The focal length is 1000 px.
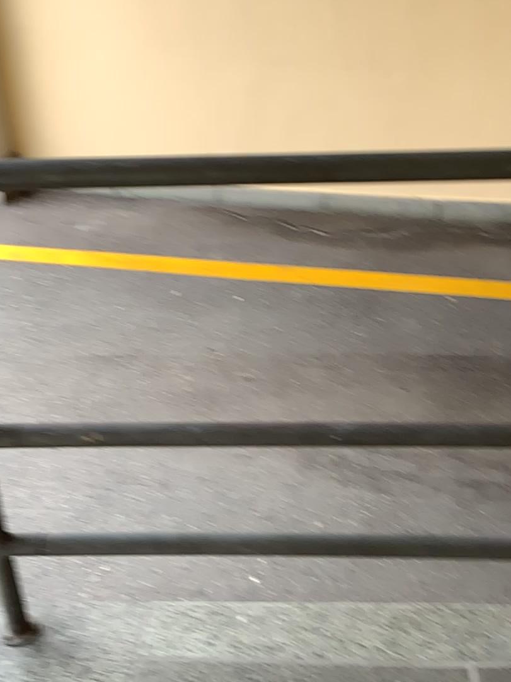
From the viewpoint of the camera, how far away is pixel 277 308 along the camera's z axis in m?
4.85

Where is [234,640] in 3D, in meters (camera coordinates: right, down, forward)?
(-0.04, 0.57, 1.87)

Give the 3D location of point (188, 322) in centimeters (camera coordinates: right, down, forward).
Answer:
(-32, -8, 475)

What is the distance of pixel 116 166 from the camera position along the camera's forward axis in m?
1.45

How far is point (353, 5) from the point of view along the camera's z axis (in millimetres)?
4989

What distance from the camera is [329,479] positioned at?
3.67 metres

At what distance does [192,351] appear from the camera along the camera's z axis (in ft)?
14.7

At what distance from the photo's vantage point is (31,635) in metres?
1.90

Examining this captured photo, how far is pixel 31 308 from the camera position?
5.00m

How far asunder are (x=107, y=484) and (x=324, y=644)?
6.28 feet

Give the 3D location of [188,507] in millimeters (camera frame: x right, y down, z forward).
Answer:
(-239, 587, 3508)

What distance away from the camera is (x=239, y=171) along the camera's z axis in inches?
54.6

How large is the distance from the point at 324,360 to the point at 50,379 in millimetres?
1173

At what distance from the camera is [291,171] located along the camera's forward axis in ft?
4.60
